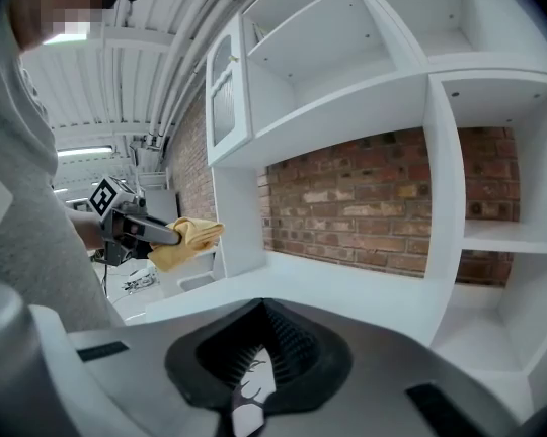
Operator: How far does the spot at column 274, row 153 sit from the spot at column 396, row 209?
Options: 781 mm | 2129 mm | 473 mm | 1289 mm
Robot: 473 mm
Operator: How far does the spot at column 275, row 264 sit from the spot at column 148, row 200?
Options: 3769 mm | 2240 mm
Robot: 2240 mm
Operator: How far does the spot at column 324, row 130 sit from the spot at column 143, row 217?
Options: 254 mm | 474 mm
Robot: 474 mm
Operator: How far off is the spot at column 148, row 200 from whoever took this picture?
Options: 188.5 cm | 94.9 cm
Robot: 188.5 cm
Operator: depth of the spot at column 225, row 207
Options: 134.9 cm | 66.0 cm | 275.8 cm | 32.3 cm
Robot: 66.0 cm
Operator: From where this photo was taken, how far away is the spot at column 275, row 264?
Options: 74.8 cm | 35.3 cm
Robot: 74.8 cm
